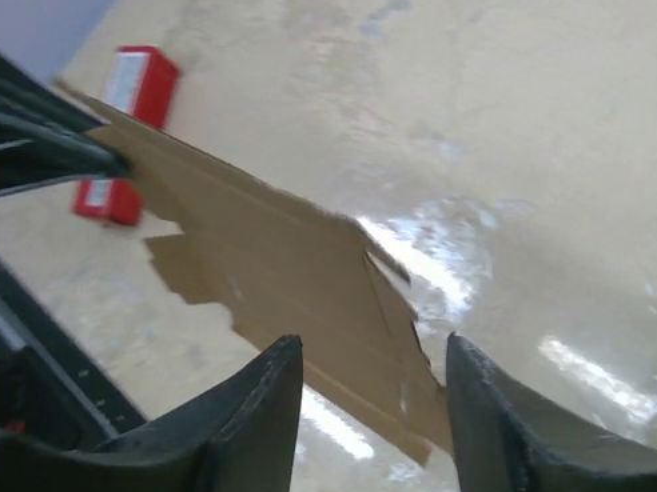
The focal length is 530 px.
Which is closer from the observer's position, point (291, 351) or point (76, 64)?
point (291, 351)

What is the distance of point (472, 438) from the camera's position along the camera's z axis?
102 mm

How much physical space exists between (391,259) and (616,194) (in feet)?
0.577

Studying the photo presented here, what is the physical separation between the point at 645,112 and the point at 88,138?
38.2 centimetres

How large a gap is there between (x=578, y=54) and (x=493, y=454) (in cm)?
43.2

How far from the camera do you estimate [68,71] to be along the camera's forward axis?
2.217ft

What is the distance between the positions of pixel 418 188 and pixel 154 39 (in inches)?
15.02

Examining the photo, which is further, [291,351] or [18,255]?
[18,255]

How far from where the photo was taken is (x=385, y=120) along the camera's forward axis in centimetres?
47.7

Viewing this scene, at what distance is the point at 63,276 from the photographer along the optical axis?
57.2 centimetres

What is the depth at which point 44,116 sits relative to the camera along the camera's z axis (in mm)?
222

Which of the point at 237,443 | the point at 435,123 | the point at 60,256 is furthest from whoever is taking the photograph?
the point at 60,256

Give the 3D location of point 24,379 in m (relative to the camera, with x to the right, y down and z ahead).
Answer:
(-0.298, 0.132, 0.535)

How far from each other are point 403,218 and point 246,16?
305 millimetres

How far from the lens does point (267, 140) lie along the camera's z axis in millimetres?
522

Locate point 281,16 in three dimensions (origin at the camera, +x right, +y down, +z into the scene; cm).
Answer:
(-4.8, -23.8, 56.7)

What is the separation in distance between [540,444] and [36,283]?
618 millimetres

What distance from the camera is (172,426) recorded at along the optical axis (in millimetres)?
84

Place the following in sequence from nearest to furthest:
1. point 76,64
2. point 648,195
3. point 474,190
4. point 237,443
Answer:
point 237,443 → point 648,195 → point 474,190 → point 76,64

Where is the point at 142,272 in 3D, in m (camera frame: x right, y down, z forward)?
(-0.182, 0.027, 0.532)

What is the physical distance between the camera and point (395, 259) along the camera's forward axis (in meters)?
0.431

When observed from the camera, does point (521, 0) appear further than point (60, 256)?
No

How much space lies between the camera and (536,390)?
0.357m
